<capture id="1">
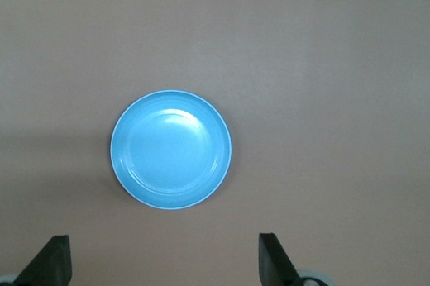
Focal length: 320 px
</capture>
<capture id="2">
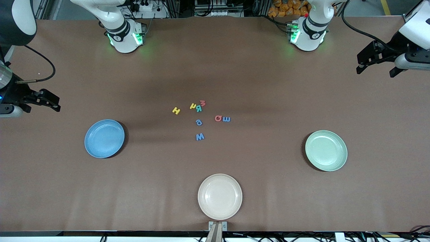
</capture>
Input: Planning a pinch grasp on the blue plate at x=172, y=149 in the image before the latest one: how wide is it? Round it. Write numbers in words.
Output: twenty centimetres
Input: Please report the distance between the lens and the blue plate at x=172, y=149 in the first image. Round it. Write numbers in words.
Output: fifty-four centimetres
